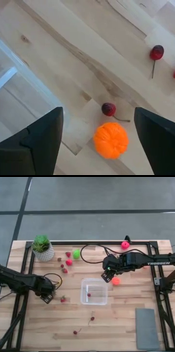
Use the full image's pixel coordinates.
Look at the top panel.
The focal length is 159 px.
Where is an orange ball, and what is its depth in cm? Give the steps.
Location: (111, 140)
Endpoints: (98, 127), (123, 153)
Span in pixels = √((123 - 98)² + (153 - 127)²) = 36 px
True span ≈ 5.2 cm
Depth = focal length × true span / span in pixels = 159 × 5.2 / 36 = 23.0 cm
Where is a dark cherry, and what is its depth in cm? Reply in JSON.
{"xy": [108, 109], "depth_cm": 24.5}
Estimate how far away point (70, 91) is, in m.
0.266
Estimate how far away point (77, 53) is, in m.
0.271
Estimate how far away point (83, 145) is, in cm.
25.9
